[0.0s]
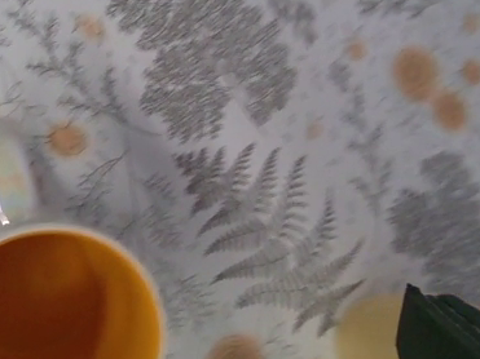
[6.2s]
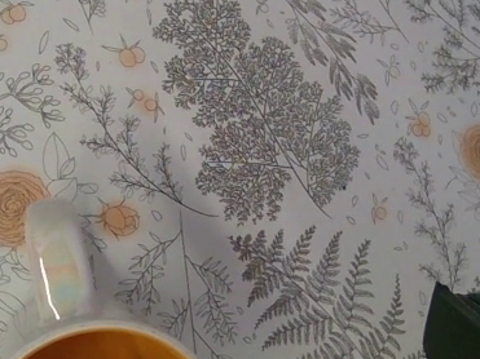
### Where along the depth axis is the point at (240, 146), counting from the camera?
33.0 cm

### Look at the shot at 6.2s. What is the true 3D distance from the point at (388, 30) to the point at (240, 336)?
21.9 cm

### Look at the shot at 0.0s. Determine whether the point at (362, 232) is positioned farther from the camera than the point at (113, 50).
yes

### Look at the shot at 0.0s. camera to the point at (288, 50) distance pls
36.8 cm

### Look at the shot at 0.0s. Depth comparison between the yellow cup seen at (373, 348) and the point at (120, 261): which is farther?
the yellow cup seen at (373, 348)

